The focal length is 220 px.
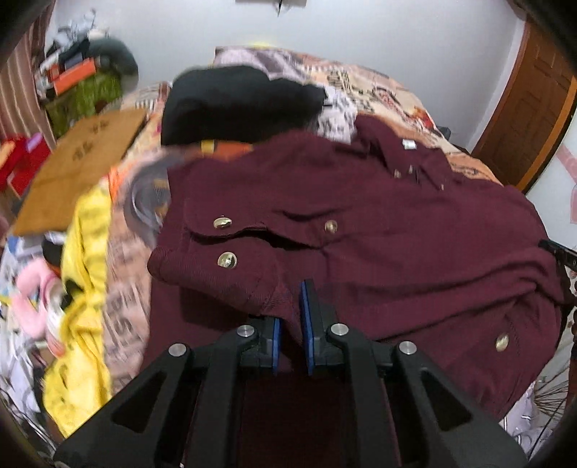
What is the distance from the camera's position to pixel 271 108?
27.4 cm

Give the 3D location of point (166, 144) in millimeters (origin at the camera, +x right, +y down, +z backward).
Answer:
(-184, -132, -275)

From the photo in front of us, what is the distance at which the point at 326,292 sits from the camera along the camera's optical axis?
5.72 inches

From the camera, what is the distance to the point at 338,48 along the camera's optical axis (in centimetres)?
103.1

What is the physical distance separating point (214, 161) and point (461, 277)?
26.3 centimetres

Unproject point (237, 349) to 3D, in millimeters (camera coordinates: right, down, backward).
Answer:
(-18, 41, -69)

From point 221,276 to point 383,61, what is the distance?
1691mm

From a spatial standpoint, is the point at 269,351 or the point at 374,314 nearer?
the point at 269,351

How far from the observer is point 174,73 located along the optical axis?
103.9 cm

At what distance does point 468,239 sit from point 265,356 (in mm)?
240

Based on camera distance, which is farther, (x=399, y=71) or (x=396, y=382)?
(x=399, y=71)

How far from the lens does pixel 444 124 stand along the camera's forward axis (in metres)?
1.48

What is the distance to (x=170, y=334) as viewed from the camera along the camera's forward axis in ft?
0.42

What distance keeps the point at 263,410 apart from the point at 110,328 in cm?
17.6

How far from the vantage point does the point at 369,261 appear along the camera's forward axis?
16.3cm

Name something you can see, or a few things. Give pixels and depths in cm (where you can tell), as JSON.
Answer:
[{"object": "black garment", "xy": [237, 104], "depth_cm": 25.7}, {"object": "folded-over sleeve cuff", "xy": [216, 259]}]

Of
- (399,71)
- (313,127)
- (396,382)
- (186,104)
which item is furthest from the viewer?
(399,71)

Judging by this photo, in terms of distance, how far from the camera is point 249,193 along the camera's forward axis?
7.80 inches
